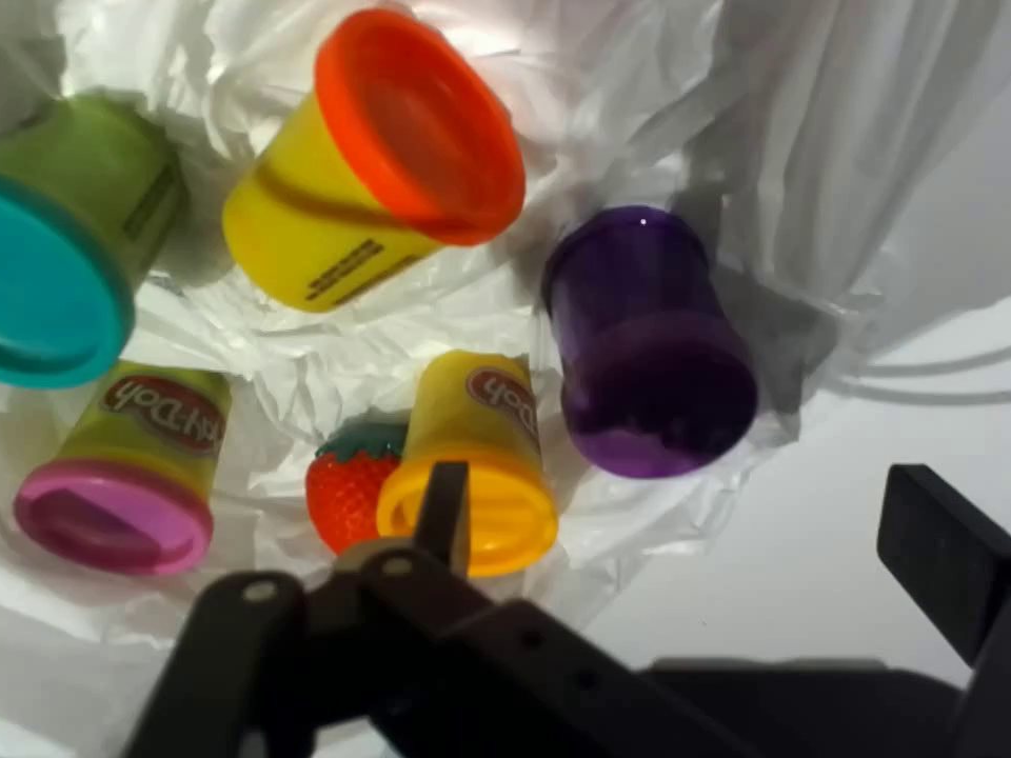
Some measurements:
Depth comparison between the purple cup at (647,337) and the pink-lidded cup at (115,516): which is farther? The pink-lidded cup
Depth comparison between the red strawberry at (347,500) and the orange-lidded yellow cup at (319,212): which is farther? The red strawberry
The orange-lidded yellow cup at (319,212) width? 0.046 meters
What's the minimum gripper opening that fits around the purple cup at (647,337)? 0.040 meters
